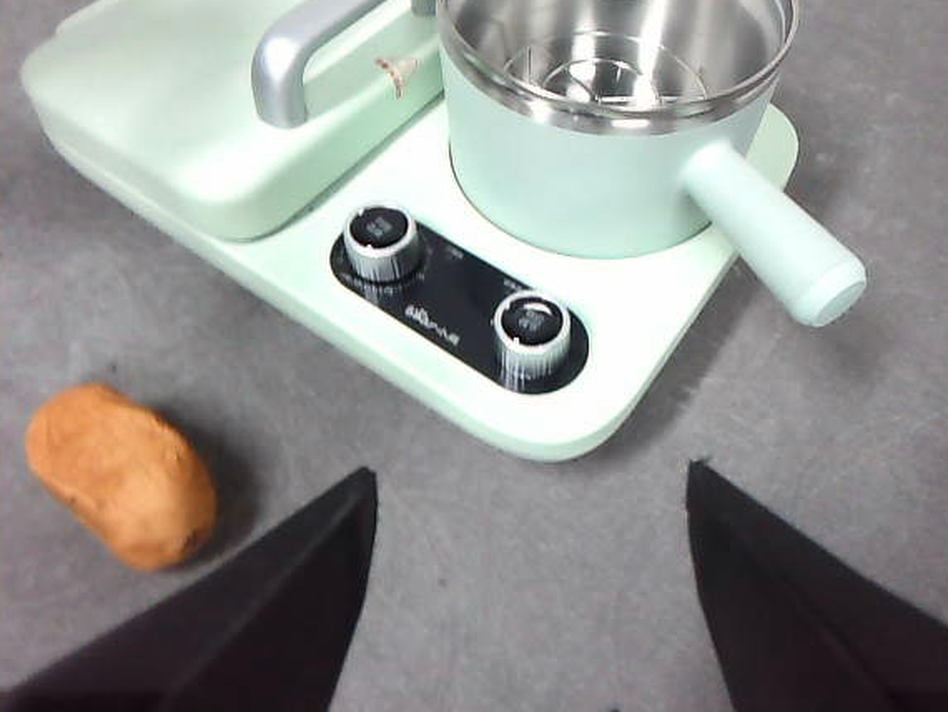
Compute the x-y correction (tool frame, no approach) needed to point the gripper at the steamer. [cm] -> right by 2.9 cm, then up by 1.7 cm
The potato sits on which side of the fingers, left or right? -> left
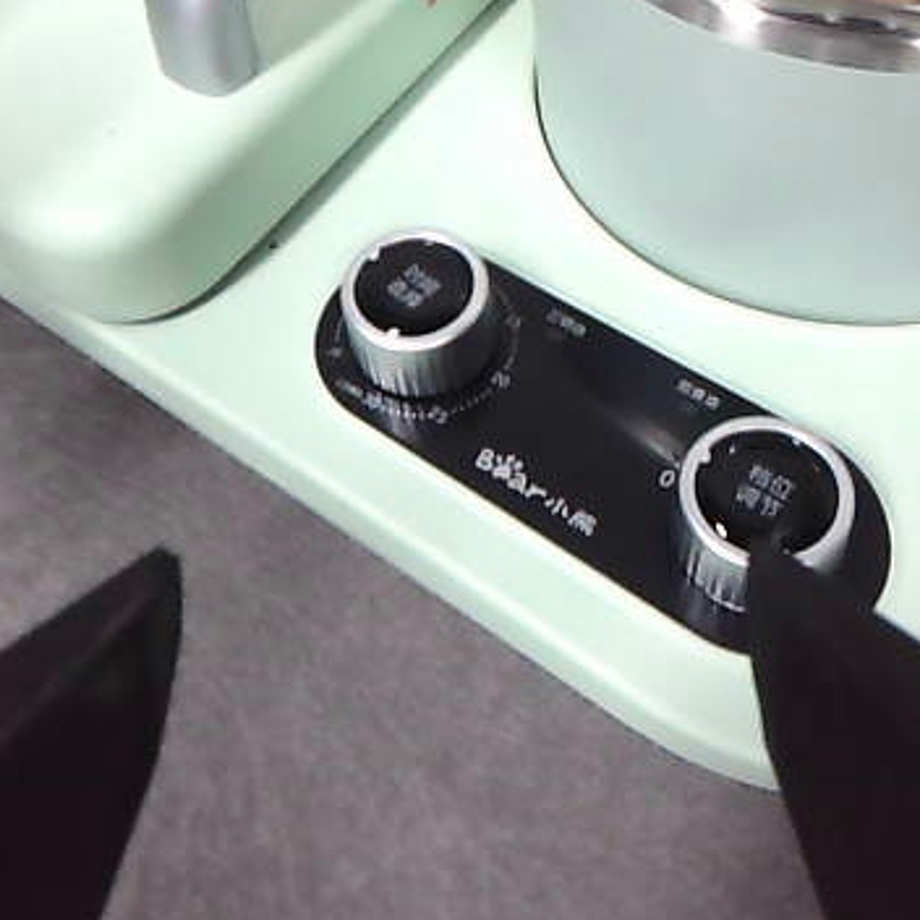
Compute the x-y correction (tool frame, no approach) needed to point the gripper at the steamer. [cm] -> right by 7.0 cm, then up by 1.2 cm
